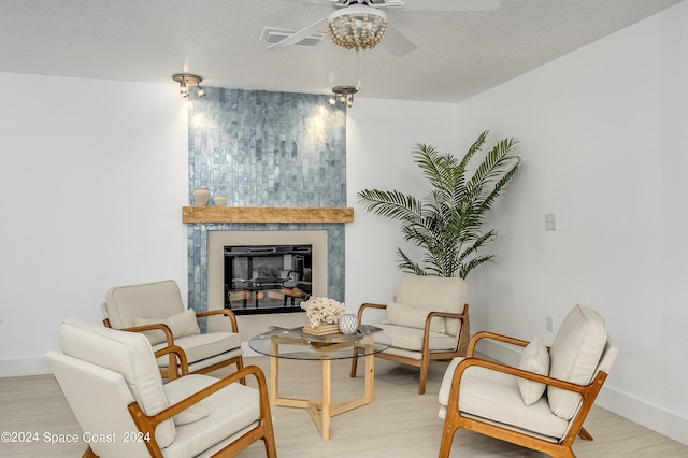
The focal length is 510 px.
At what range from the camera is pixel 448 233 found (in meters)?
4.99

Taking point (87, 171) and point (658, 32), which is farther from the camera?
point (87, 171)

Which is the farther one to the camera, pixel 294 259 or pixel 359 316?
pixel 294 259

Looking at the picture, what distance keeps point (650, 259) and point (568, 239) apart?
0.80 metres

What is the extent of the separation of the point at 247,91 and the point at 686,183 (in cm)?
392

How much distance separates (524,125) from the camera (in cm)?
474

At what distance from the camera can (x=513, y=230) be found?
4.90 m

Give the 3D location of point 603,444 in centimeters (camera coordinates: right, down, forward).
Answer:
(158, 131, 310)

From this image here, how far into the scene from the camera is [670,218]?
3293 millimetres

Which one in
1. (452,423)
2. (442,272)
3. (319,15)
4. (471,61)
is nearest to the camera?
(452,423)

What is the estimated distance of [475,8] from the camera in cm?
252

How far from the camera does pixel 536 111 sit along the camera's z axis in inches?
180

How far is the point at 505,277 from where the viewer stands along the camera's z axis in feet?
16.5

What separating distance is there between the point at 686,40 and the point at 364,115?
3.11 m

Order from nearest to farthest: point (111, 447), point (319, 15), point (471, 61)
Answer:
point (111, 447), point (319, 15), point (471, 61)

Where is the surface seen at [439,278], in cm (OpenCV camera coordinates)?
(86, 45, 458)

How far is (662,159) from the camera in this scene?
11.0 feet

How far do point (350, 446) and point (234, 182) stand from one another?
3057mm

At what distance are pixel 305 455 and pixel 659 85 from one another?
3.25 m

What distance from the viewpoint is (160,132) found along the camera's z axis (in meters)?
5.01

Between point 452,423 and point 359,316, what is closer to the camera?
point 452,423

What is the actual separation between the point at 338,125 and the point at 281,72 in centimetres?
108

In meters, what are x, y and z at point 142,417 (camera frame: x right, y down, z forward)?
(-0.81, 0.76, 2.06)
